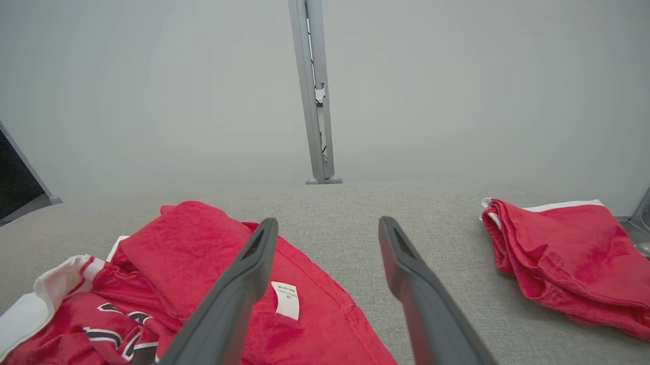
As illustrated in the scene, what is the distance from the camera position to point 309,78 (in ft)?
2.091

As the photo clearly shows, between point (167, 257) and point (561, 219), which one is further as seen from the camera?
point (561, 219)

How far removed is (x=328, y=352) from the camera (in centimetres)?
17.7

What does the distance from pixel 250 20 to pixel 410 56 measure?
0.388 metres

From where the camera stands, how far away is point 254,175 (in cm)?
78.8

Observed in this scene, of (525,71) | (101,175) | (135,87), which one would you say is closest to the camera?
(525,71)

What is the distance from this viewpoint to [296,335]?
0.185m

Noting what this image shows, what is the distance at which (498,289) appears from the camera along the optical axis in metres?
0.235

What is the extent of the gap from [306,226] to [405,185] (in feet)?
0.661

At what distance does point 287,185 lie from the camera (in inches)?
31.14

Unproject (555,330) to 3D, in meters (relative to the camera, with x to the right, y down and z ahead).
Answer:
(0.194, 0.107, 0.200)

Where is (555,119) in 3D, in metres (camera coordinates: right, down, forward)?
(0.604, -0.216, 0.626)

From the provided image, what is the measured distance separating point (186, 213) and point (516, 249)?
0.975 feet

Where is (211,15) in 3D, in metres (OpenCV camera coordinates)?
(-0.264, -0.442, 0.577)

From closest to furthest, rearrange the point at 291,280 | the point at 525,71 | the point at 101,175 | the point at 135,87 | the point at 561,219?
the point at 291,280 < the point at 561,219 < the point at 525,71 < the point at 135,87 < the point at 101,175

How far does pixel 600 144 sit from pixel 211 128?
1.084 m

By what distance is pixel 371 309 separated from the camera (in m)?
0.227

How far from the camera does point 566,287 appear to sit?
18.7 centimetres

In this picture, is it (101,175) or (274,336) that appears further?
(101,175)

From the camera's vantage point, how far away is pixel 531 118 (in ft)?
2.075

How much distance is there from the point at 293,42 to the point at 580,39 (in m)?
0.660

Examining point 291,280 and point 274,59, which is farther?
point 274,59

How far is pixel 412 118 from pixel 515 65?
0.843ft
